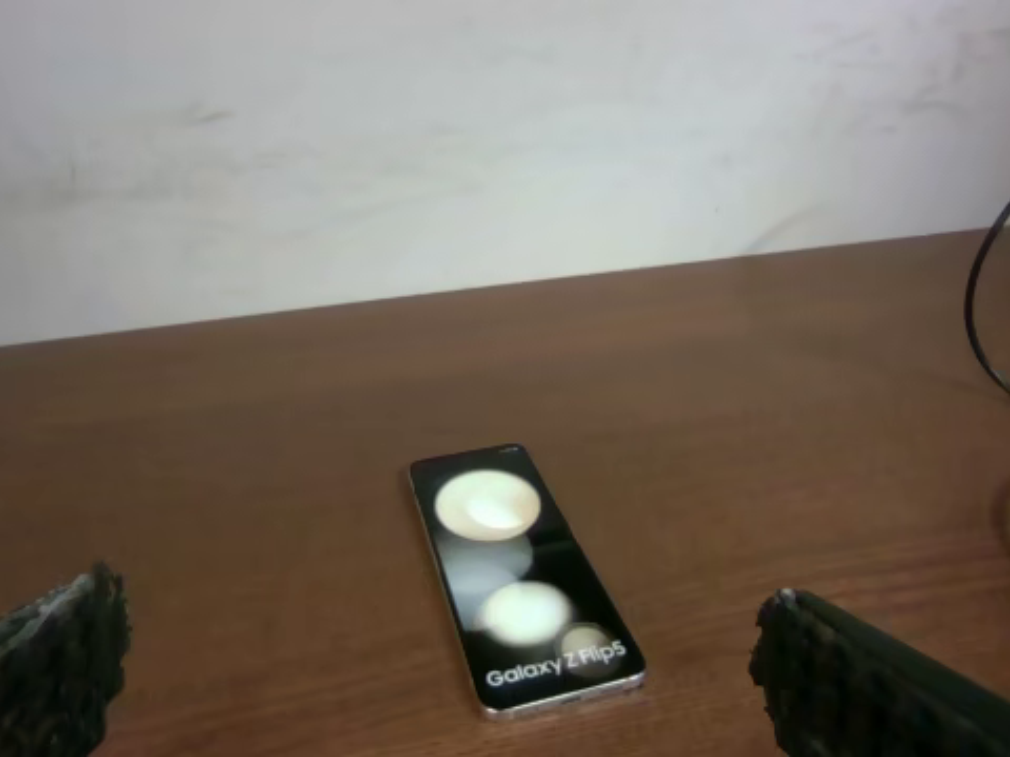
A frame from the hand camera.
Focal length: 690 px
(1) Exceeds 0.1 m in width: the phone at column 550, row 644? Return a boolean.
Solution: false
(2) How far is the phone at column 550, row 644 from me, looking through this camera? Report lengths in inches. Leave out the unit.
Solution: 11.3
